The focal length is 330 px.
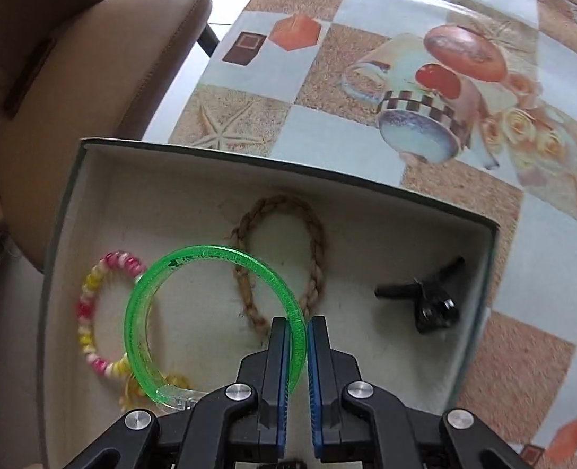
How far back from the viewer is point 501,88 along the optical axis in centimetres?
14.5

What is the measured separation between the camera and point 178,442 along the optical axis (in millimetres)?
62

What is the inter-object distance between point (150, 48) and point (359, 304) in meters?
0.418

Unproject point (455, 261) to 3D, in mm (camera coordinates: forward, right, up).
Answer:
(130, 73, -12)

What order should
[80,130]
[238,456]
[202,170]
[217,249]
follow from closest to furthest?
[238,456] < [217,249] < [202,170] < [80,130]

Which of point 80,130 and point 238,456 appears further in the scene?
point 80,130

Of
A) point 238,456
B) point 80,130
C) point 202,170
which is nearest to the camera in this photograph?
point 238,456

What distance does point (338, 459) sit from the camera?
6.4 centimetres

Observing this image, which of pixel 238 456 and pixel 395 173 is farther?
pixel 395 173

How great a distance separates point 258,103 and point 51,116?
16.50 inches

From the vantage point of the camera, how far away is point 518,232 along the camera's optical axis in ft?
0.447

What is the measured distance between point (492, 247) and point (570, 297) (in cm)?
8.1

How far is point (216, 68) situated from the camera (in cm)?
18.1

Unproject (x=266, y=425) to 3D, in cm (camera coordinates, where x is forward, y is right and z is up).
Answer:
(6.9, -0.5, -4.5)

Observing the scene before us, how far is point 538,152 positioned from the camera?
0.137 metres

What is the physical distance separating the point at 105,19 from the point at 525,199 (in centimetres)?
59.7

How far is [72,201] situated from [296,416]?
0.549 ft

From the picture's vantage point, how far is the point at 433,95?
0.502 ft

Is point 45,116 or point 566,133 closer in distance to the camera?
point 566,133

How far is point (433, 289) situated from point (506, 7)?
8.07 inches

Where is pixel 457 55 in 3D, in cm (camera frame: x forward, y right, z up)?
(15.2, 9.8, 10.6)

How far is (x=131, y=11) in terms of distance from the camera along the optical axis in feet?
1.238

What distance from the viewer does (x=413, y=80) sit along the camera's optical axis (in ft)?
0.512
